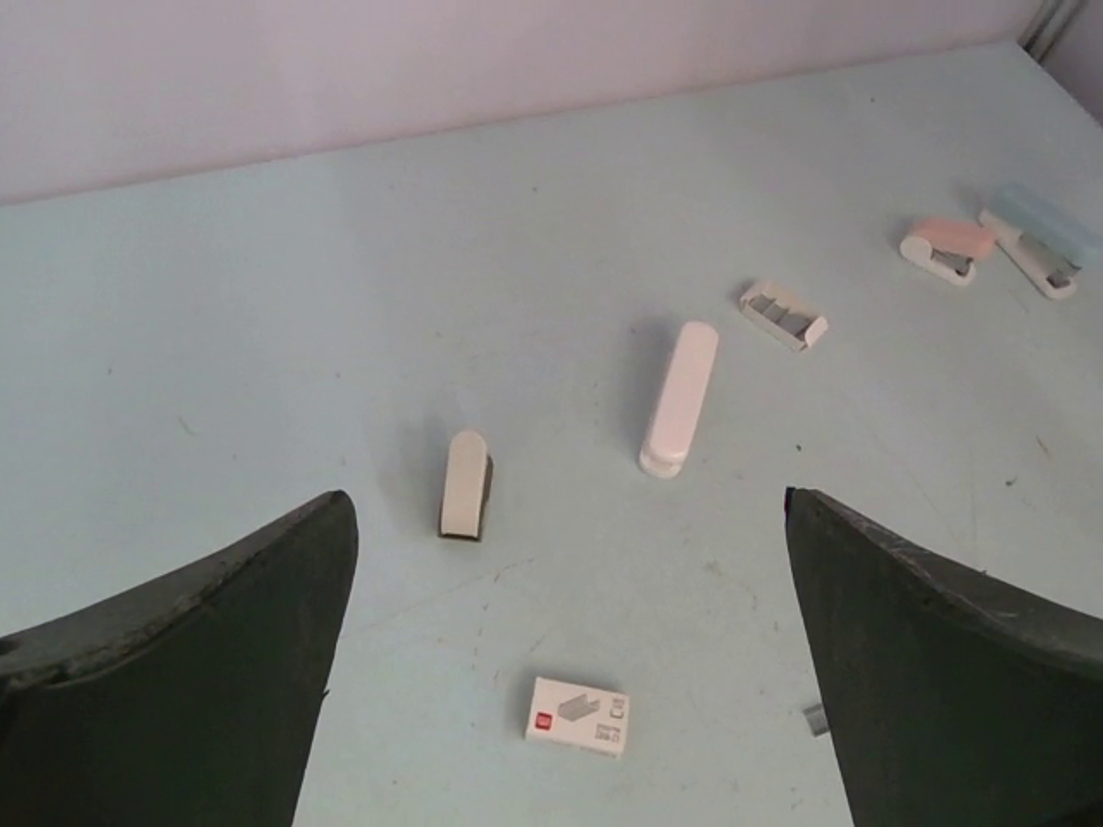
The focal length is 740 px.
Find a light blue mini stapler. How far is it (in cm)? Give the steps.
Location: (1048, 242)
Edges: (988, 202), (1079, 270)
Span in the image = √((1079 − 988)² + (270 − 202)²) = 114 px
Actual span ≈ 9.4 cm
Distance = focal length × actual span ÷ span in the image = 740 × 9.4 ÷ 114 = 61.0 cm
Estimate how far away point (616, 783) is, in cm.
40.8
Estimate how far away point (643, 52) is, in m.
0.66
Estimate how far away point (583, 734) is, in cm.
40.3
